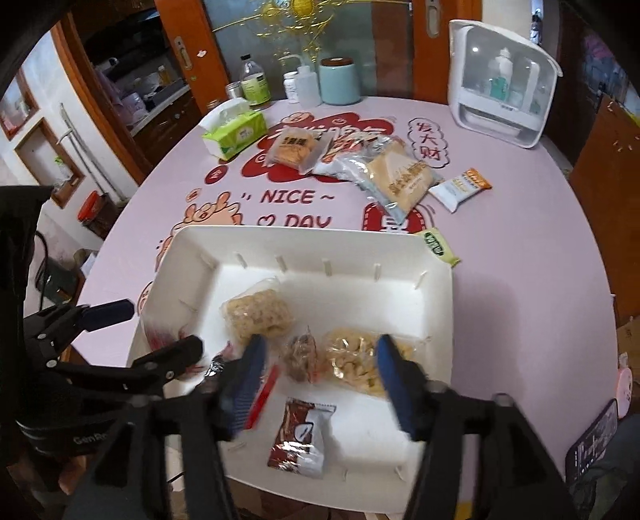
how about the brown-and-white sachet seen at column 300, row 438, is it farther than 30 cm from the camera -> Nope
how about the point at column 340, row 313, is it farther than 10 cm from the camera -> Yep
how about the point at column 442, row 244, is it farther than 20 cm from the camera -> Yep
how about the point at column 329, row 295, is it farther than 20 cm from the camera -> Yep
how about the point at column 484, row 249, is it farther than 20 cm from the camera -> Yep
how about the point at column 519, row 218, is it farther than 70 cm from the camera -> Nope
